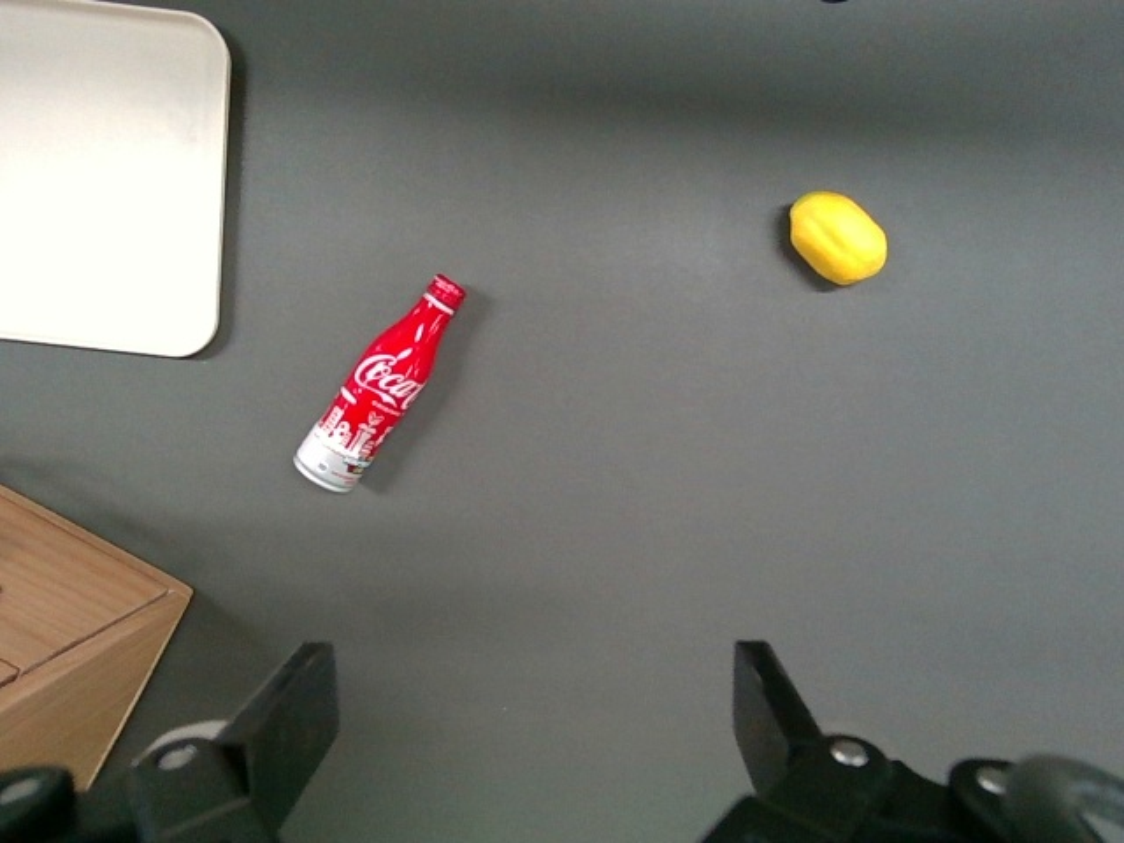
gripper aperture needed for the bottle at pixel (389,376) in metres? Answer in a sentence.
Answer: Edge to edge, the bottle at pixel (389,376) spans 0.048 m.
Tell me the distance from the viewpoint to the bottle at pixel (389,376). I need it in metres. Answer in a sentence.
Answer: Seen from the camera, the bottle at pixel (389,376) lies at a depth of 0.508 m.
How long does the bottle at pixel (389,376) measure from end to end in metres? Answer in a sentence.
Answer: The estimate for the length of the bottle at pixel (389,376) is 0.189 m.
